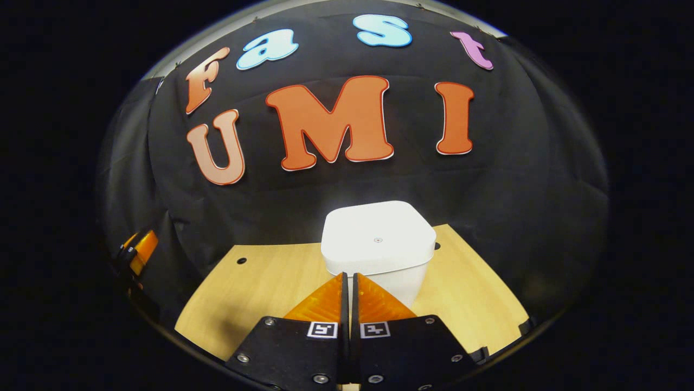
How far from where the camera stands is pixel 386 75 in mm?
386

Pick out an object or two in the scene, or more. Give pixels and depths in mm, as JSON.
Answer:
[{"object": "wooden table", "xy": [260, 288], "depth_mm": 491}, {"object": "white desktop bin", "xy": [378, 239], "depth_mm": 276}]

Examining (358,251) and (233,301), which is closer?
(358,251)

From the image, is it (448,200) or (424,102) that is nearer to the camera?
(424,102)

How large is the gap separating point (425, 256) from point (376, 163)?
38.3 cm

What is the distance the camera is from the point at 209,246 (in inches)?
24.55

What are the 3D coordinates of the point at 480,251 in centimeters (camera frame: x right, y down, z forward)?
(66.4, 29.3, 65.6)

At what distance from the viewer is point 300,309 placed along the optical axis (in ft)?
0.276

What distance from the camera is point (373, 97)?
0.424m

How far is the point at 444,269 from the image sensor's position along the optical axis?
0.474 metres

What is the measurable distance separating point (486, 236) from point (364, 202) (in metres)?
0.632

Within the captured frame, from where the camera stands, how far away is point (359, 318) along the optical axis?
0.255ft

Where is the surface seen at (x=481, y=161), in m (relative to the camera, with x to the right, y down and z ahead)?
(0.529, -0.175, 0.528)

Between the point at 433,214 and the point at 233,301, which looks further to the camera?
the point at 433,214

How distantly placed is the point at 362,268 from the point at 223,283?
0.644m

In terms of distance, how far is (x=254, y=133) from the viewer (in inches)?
18.44

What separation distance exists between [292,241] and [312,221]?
0.169 meters

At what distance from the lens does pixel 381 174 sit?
0.566 metres
